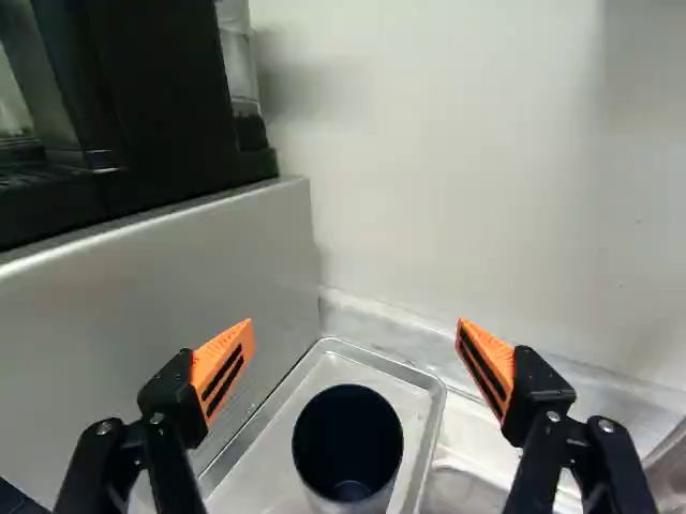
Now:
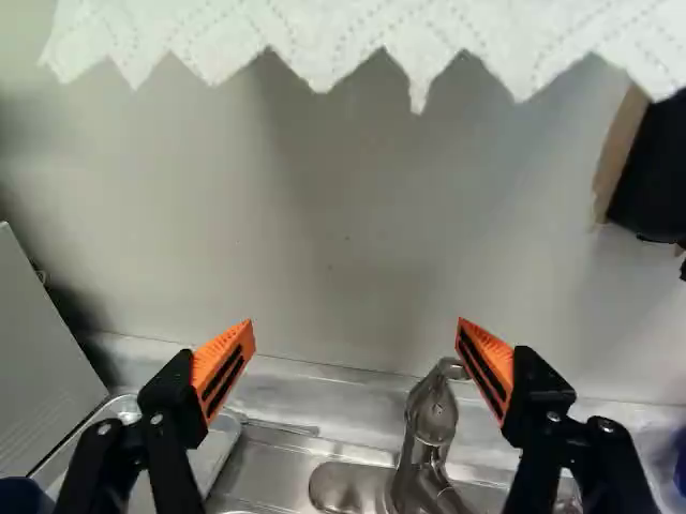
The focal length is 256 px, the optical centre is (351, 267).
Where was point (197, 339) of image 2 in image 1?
[402, 302]
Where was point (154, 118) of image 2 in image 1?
[465, 93]
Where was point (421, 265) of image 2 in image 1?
out of view
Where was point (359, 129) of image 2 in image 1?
out of view
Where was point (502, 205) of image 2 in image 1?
out of view
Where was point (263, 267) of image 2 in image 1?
[513, 243]
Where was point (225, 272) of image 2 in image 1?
[466, 243]
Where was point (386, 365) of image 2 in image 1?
[613, 364]
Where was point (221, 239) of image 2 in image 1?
[479, 211]
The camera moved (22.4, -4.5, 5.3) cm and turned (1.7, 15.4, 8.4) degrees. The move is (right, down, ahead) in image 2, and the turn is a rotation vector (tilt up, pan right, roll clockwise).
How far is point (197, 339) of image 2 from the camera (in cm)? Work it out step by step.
Same point in image 1: (402, 302)
Lens distortion: small
With the camera's turn undone = (402, 302) rotated by (-1.7, -15.4, -8.4) degrees = (338, 306)
Disparity in x = 338 - 197 = 141 px
Pixels from centre = 338 - 351 = -13 px
Depth = (focal length * move right - pixels from centre * move ahead) / disparity = (256 * 22.4 - (-13) * 5.3) / 141 = (5734.4 - (-68.9)) / 141 = 5803.3 / 141 = 41.2 cm
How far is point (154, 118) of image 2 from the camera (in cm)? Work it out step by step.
Same point in image 1: (465, 93)
Lens distortion: small
With the camera's turn undone = (465, 93) rotated by (-1.7, -15.4, -8.4) degrees = (365, 106)
Disparity in x = 365 - 154 = 211 px
Pixels from centre = 365 - 351 = 14 px
Depth = (focal length * move right - pixels from centre * move ahead) / disparity = (256 * 22.4 - 14 * 5.3) / 211 = (5734.4 - 74.2) / 211 = 5660.2 / 211 = 26.8 cm
